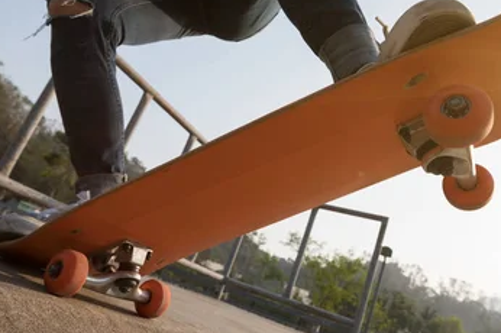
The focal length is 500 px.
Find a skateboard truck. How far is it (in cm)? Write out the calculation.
Position in the image: (110, 277)
Edges: (48, 264), (170, 290)
Span in the image = sqrt((170 - 48)^2 + (290 - 264)^2) = 125 px
Real span: about 17.5 cm
Distance = focal length * real span / span in the image = 500 * 17.5 / 125 = 70.0 cm
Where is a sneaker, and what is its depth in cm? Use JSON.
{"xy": [35, 222], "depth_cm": 77.8}
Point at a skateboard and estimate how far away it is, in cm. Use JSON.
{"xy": [332, 145], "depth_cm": 65.3}
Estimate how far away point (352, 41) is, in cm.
66.5
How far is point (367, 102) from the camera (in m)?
0.597
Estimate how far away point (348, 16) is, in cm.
67.8
